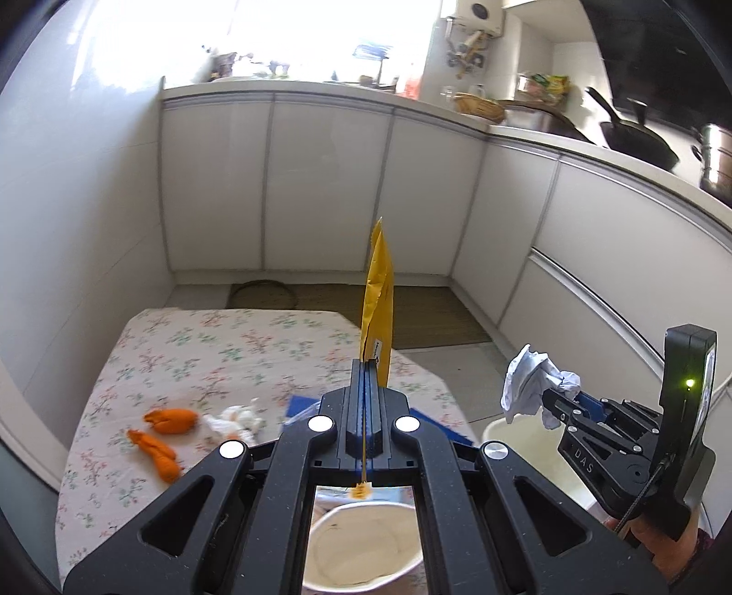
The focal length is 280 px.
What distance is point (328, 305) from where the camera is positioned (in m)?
1.034

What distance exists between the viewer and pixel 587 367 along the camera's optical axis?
0.548m

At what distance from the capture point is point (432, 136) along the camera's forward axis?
86.9cm

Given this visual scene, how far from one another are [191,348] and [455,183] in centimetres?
101.6

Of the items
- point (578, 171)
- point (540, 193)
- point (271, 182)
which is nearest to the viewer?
point (578, 171)

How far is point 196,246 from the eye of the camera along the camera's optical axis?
89.3cm

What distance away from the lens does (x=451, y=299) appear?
3.987 ft

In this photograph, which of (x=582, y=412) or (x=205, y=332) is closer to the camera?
(x=582, y=412)

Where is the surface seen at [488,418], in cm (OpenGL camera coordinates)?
(34.7, -33.5, -69.5)

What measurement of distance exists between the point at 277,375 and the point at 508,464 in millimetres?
388

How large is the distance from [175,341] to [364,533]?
0.413m

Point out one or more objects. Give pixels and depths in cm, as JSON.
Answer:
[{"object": "yellow foil snack wrapper", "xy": [379, 298], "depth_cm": 13.1}, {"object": "floral-cloth table", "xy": [220, 348], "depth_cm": 41.5}, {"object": "bin", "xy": [526, 435], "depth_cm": 42.6}]

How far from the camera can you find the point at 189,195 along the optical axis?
0.783m

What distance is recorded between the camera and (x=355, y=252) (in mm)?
1070

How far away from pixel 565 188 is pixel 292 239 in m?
0.916

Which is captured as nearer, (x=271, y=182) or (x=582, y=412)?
(x=582, y=412)

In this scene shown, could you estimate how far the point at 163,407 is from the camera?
30.0 cm

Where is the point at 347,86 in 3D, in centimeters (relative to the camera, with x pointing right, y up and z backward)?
(-6.0, 67.6, -70.6)
